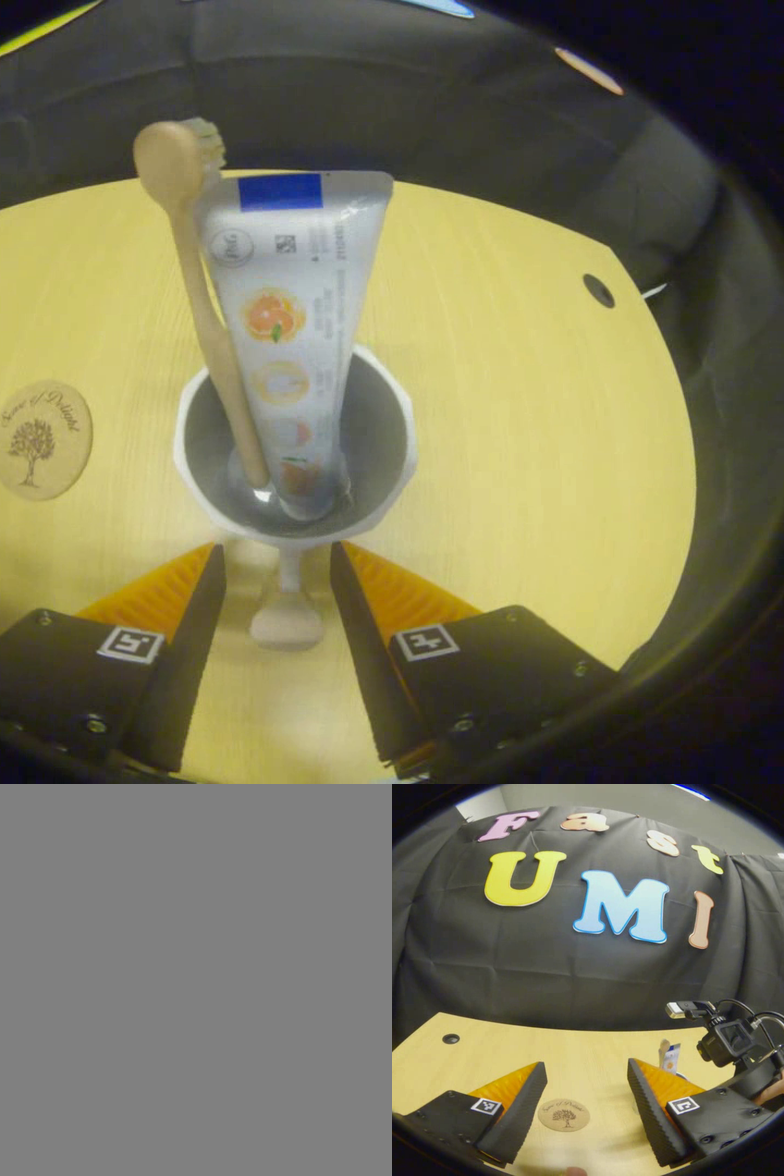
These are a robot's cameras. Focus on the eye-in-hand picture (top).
<question>So how far away from us is the round wooden coaster near (40, 438) in this picture in centimeters? Round it. Say it as you would aloud.</question>
<answer>Thirteen centimetres.</answer>
<question>how far away is pixel (115, 305) from the camera in this shot
Give it in centimeters. Round it. Say it as you would aloud.</question>
<answer>Nineteen centimetres.</answer>
<question>Range to pixel (399, 254) in centimeters? Round it. Say it as you would aloud.</question>
<answer>Twenty-nine centimetres.</answer>
<question>What's the distance between the wooden desktop near (518, 435) and the round wooden coaster near (40, 438) in centimeters? Round it. Say it as you would aloud.</question>
<answer>Thirty-three centimetres.</answer>
<question>Work out how far pixel (399, 254) is from pixel (89, 193). Give it in centimeters. Round it. Say it as you would aloud.</question>
<answer>Thirty-eight centimetres.</answer>
<question>Between the wooden desktop near (518, 435) and pixel (85, 559), which is further from where the shot was taken?</question>
<answer>The wooden desktop near (518, 435).</answer>
